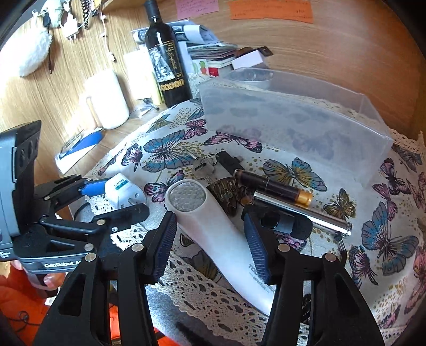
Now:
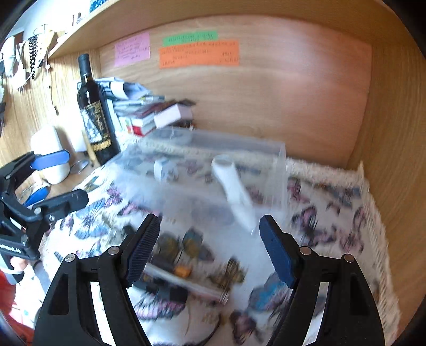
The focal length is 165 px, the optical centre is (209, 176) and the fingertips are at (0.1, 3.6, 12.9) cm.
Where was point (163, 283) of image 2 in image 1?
[280, 215]
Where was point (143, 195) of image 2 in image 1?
[233, 126]
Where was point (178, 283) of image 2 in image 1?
[300, 212]
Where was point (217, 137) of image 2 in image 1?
[303, 80]
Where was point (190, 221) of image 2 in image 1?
[293, 151]
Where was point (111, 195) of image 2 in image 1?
[192, 127]
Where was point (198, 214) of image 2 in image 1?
[300, 145]
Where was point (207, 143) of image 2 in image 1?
[289, 88]
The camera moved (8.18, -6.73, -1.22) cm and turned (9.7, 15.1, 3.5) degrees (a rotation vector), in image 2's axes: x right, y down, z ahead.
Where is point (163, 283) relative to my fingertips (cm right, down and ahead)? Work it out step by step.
Same point in image 1: (280, 215)
Lens distortion: too large to triangulate
Depth ~ 14.6 cm
Right of the camera ~ -5.0 cm
Down from the camera ~ 11.7 cm
Offset = (right, down, depth) - fingertips = (-5.0, 11.7, 14.6) - (0.1, 3.6, 12.9) = (-5.1, 8.1, 1.7) cm
Between the fingers? no
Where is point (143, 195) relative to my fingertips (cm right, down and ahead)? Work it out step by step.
Same point in image 1: (233, 126)
Lens distortion: too large to triangulate
Depth ~ 26.8 cm
Right of the camera ~ -11.5 cm
Down from the camera ~ 3.4 cm
Offset = (right, down, depth) - fingertips = (-11.5, 3.4, 26.8) - (0.1, 3.6, 12.9) = (-11.6, -0.2, 13.9) cm
Between the fingers? no
